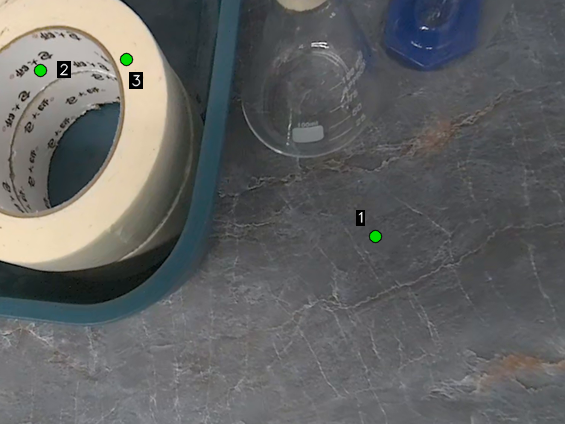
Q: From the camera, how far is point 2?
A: Approx. 23.0 cm.
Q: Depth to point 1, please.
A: Approx. 26.0 cm.
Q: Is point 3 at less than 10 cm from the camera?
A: No.
